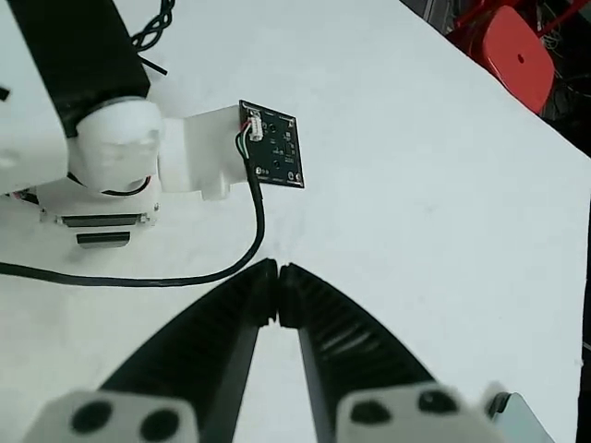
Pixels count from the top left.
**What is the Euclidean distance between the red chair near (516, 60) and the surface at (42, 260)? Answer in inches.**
50.1 in

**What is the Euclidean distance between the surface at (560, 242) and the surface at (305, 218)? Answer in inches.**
13.4 in

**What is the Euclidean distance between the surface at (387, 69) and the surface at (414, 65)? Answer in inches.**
1.6 in

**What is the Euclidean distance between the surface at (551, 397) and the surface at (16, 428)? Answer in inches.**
18.7 in

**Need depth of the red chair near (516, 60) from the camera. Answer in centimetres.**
116.0 cm

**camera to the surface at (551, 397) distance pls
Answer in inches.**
17.1 in

